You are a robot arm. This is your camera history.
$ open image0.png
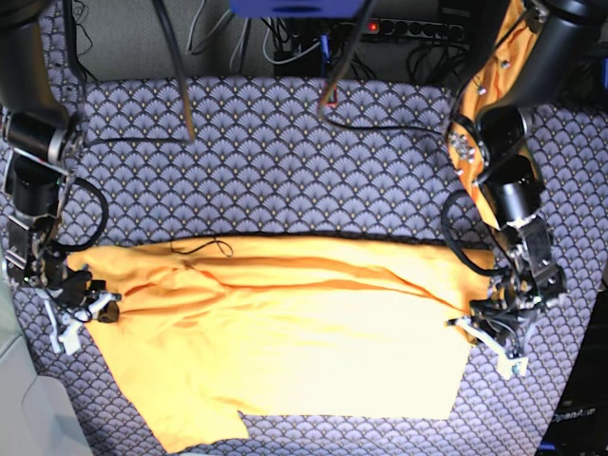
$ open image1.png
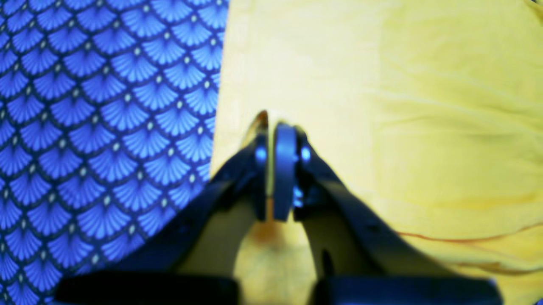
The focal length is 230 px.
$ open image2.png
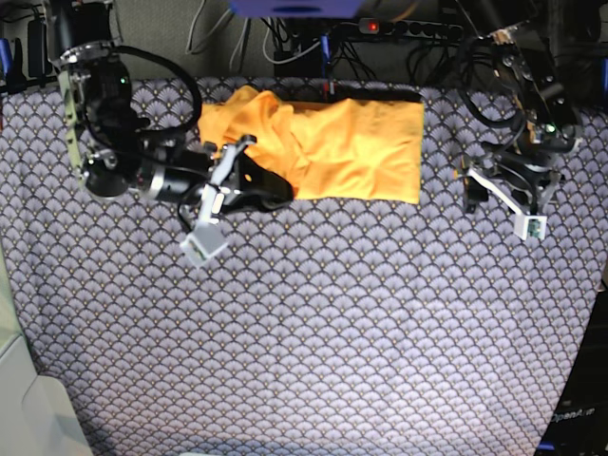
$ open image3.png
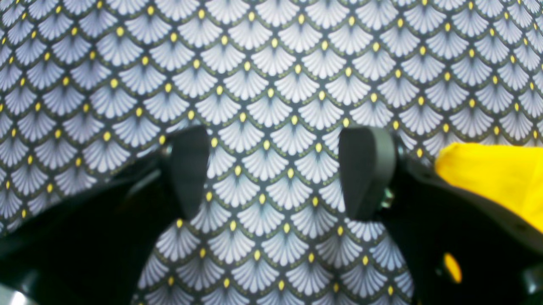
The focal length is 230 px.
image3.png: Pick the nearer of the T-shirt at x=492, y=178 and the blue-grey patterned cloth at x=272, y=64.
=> the T-shirt
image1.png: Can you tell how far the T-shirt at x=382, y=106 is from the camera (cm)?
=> 21.0 cm
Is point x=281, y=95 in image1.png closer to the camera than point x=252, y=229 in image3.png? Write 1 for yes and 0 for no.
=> 0
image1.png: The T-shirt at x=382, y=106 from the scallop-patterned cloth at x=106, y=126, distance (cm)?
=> 23.0 cm
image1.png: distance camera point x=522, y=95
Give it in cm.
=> 23.3 cm
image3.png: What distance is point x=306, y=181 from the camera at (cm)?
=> 16.9 cm
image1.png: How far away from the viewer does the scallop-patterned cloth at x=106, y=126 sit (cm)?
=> 17.4 cm
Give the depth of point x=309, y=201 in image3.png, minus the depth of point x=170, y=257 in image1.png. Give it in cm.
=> 11.6 cm
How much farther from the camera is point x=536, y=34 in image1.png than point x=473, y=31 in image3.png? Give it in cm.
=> 7.4 cm
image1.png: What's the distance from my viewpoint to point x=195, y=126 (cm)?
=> 18.8 cm
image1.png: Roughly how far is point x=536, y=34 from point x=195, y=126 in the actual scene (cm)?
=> 38.3 cm
